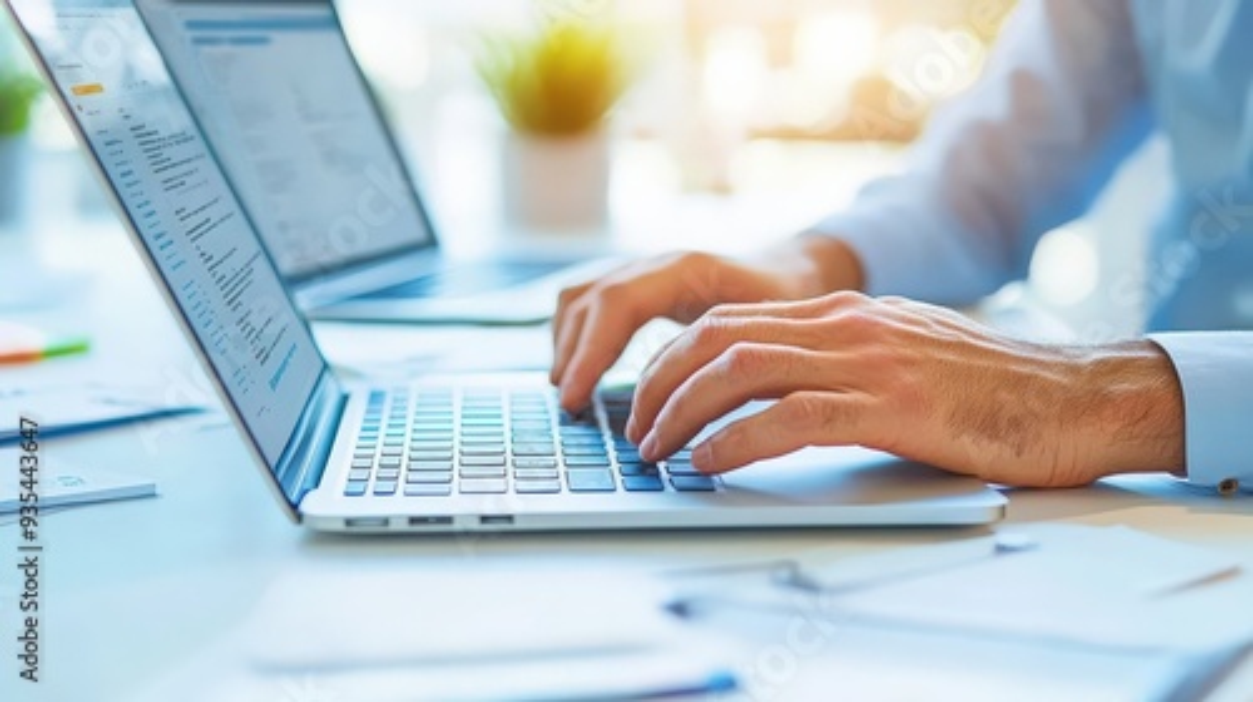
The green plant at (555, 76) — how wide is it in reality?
0.10 metres.

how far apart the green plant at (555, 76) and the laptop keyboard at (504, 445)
0.75 metres.

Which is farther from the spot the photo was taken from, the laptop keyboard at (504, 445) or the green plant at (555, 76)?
The green plant.

